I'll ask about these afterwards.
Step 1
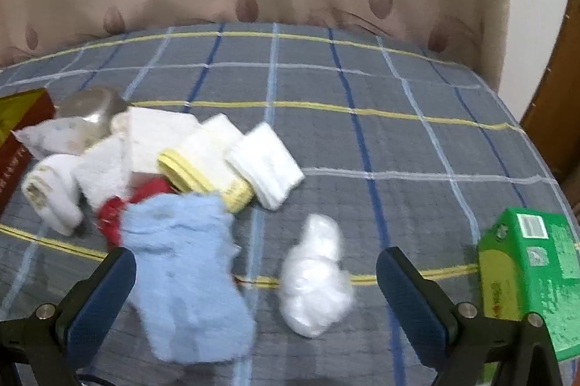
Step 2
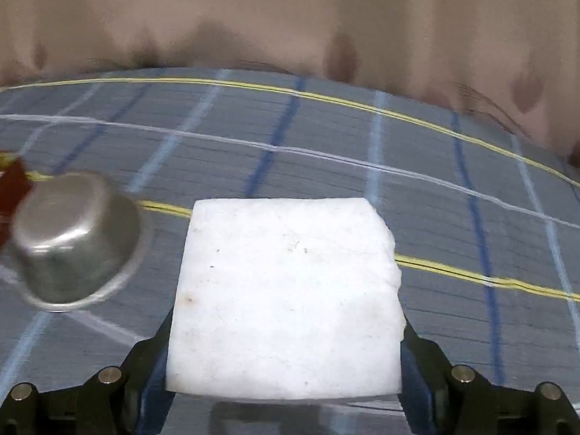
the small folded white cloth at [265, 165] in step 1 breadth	6.2 cm
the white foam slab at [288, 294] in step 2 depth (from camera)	9.7 cm
